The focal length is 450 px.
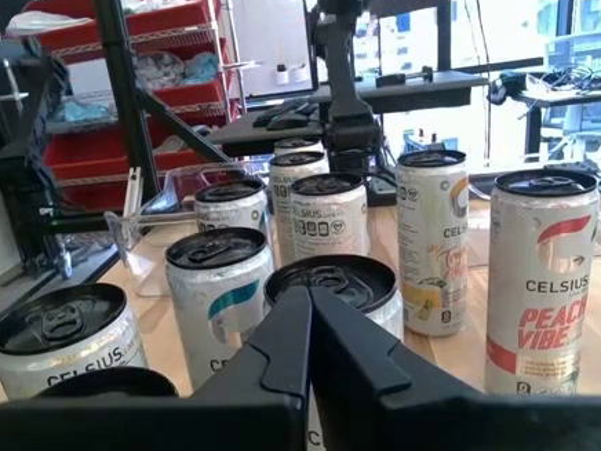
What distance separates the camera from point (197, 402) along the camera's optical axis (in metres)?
0.034

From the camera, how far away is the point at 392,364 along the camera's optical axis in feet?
0.222

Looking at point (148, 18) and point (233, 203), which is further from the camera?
point (148, 18)

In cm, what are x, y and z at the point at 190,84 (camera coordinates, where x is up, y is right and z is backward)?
(91.5, -71.7, -286.5)

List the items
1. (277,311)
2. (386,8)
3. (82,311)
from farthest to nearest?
(386,8) → (82,311) → (277,311)

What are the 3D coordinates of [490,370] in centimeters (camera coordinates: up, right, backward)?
(-10.2, 13.2, -32.1)

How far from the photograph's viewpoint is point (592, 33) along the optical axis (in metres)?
3.089

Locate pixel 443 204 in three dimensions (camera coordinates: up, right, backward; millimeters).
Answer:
(16, 111, -360)

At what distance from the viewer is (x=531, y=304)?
28.2 cm

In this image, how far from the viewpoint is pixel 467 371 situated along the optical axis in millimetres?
346

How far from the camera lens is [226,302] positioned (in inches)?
8.74

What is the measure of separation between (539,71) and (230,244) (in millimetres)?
3566

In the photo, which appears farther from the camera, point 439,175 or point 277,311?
point 439,175

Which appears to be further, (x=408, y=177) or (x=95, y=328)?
(x=408, y=177)

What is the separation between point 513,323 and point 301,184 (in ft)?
0.561

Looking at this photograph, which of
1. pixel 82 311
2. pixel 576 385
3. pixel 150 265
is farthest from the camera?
pixel 150 265

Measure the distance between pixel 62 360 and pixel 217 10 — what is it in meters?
3.341

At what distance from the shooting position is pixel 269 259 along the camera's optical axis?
0.778 ft

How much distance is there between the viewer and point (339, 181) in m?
0.336

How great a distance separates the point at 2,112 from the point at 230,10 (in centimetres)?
173.9

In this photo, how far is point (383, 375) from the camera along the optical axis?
6.4 cm

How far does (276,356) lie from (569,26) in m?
4.094
